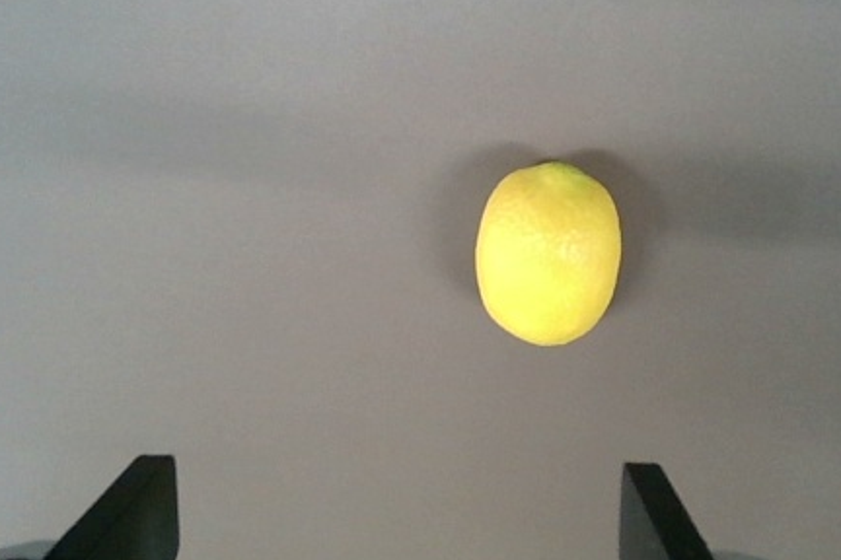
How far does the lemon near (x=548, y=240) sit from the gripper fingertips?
16.1 cm
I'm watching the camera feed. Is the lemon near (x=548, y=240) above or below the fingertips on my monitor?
above
